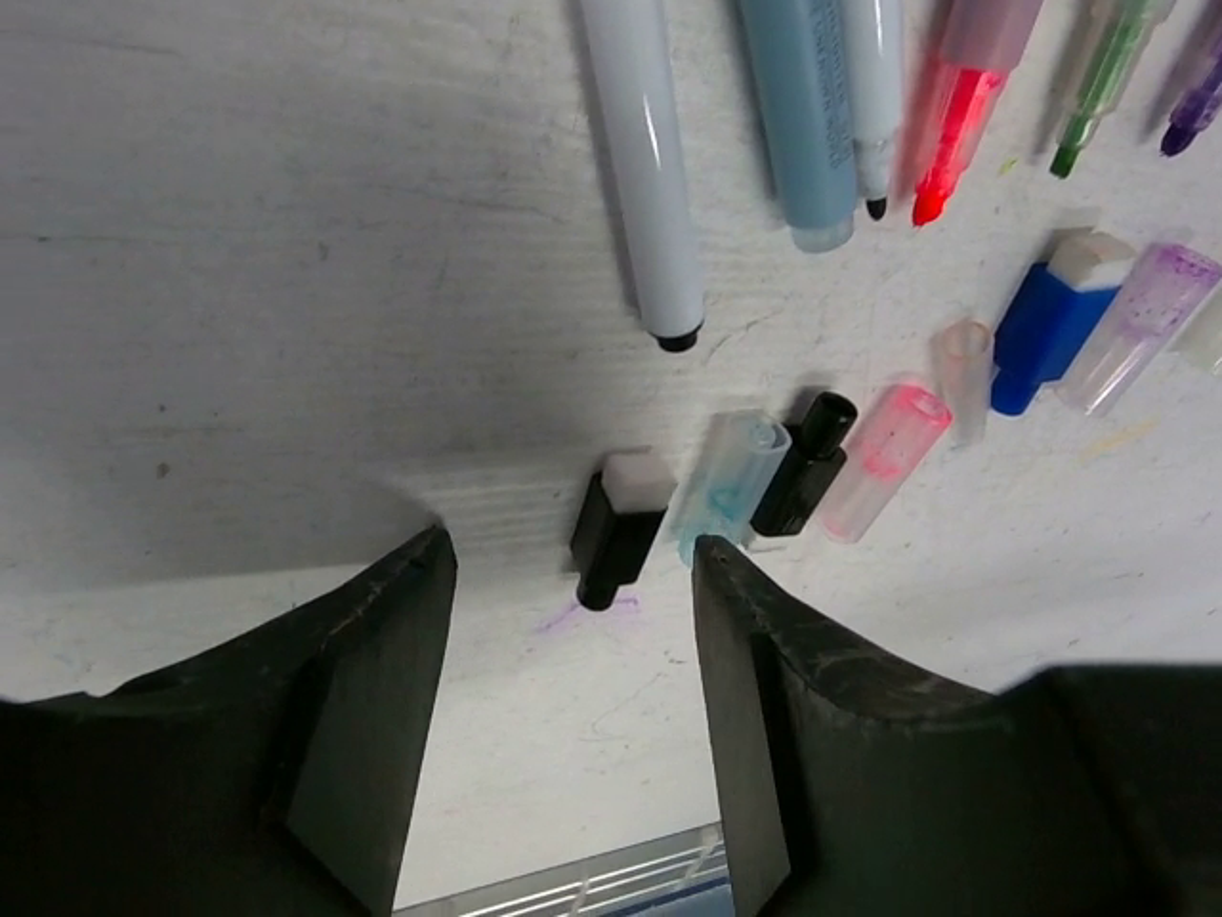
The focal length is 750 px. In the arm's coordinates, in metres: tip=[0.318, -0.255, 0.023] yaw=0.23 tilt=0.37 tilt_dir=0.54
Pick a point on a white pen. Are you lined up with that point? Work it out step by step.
White pen: pixel (625, 29)
Spot straight below the gripper: (555, 516)
Gap right in the picture: about 0.012 m
Gap up in the picture: about 0.091 m
Picture right, in the arm's axes = (cos(yaw), sin(yaw)) = (cos(0.23), sin(0.23)) = (0.974, 0.228)
Picture up, in the arm's axes = (-sin(yaw), cos(yaw)) = (-0.228, 0.974)
Move = gap right * picture right + gap up * picture up = 0.012 * (0.974, 0.228) + 0.091 * (-0.228, 0.974) = (-0.009, 0.091) m
Goal = tip + move = (0.318, -0.255) + (-0.009, 0.091) = (0.309, -0.164) m
Distance to move = sqrt((-0.009)^2 + 0.091^2) = 0.091 m
Lined up (within 0.02 m)? 0.091 >= 0.02, so no
